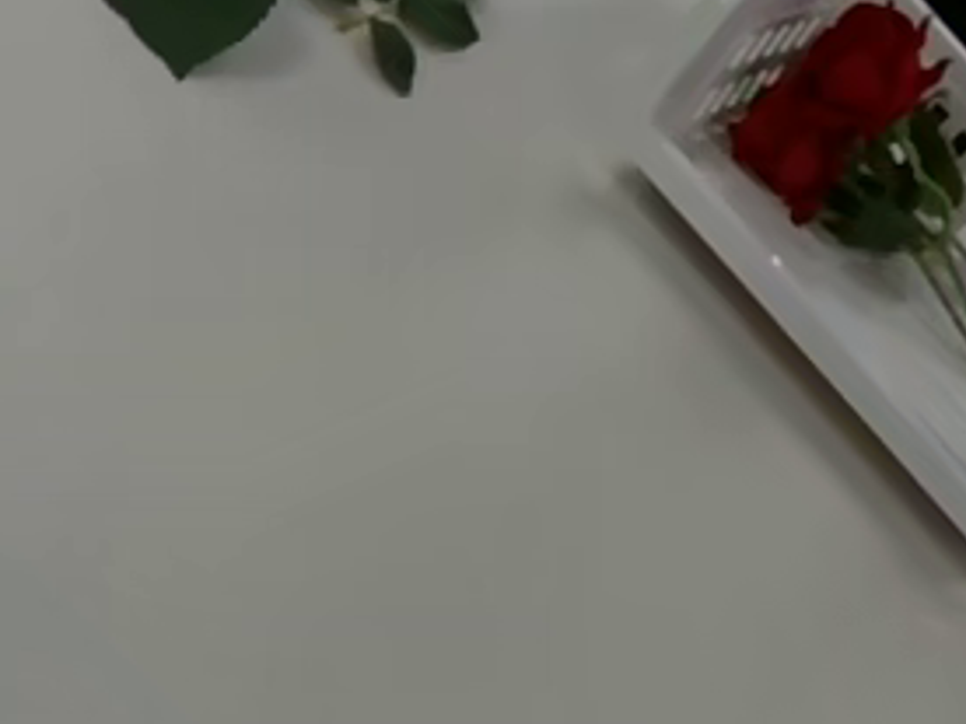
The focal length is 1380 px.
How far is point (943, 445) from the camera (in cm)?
74.2
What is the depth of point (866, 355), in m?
0.81
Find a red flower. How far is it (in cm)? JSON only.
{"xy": [799, 138], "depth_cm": 79.4}
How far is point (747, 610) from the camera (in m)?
0.63
